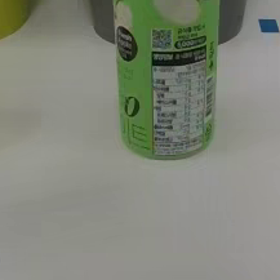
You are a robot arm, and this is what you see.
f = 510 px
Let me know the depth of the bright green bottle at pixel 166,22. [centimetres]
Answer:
27.4 centimetres.
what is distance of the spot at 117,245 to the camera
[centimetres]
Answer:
27.7 centimetres.
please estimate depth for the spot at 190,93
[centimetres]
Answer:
30.5 centimetres.
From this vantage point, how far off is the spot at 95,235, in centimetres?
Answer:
28.4 centimetres.
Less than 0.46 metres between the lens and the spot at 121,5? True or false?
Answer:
True.
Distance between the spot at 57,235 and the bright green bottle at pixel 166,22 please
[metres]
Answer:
0.130 metres.
